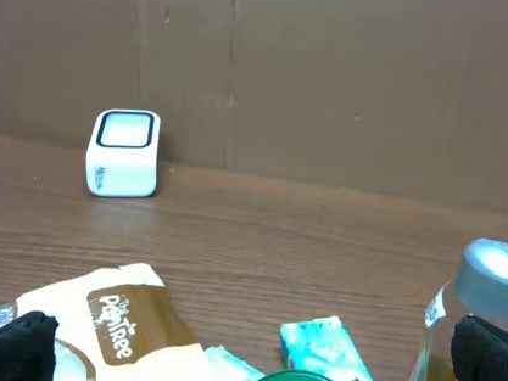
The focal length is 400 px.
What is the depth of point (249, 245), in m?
0.455
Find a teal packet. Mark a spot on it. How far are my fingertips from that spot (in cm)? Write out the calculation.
Where the fingertips would meet: at (262, 334), depth ≈ 9.5 cm
Teal packet: at (317, 342), depth ≈ 29.6 cm
Ahead = object depth - fingertip depth = 29.6 - 9.5 = 20.1 cm
Right of the fingertips ≈ 4.1 cm
Down from the fingertips ≈ 8.0 cm
Total distance = sqrt(ahead^2 + right^2 + down^2) = sqrt(20.1^2 + 4.1^2 + 8.0^2) = 22.0 cm
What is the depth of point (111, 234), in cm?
45.2
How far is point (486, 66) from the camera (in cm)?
51.8
